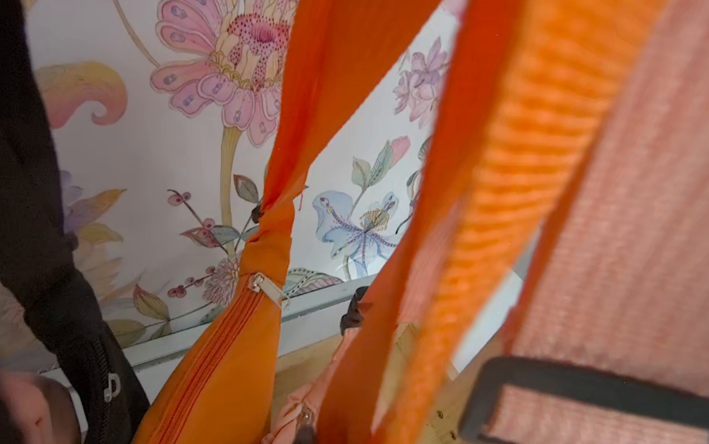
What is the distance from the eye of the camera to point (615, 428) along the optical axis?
8.2 centimetres

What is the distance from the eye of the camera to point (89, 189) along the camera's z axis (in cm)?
30.3

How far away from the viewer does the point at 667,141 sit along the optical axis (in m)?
0.055

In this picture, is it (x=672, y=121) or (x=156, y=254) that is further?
(x=156, y=254)

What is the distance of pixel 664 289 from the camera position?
68 millimetres

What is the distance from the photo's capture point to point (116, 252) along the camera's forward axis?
1.154ft

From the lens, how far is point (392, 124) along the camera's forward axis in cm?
44.2

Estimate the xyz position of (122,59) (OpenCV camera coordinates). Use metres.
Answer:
(-0.152, -0.099, 0.260)

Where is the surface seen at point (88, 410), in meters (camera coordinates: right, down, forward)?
(-0.116, 0.077, 0.174)

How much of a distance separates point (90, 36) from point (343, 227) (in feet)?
1.104

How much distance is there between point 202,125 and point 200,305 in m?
0.213

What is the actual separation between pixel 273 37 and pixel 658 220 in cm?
29.7

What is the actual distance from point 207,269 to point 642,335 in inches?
16.36

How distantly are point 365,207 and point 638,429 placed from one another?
443mm

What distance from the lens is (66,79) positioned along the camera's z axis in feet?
0.817

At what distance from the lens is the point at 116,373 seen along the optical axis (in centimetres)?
18.3

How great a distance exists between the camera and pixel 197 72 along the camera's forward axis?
0.293 meters

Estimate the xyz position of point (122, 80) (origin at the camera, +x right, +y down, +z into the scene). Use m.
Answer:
(-0.157, -0.089, 0.268)

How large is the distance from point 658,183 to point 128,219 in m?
0.365

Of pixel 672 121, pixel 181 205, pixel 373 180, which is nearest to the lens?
pixel 672 121

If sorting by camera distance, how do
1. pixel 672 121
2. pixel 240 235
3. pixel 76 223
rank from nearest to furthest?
pixel 672 121 → pixel 76 223 → pixel 240 235

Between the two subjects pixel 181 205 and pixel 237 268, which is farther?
pixel 237 268

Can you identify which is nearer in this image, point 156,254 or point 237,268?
point 156,254
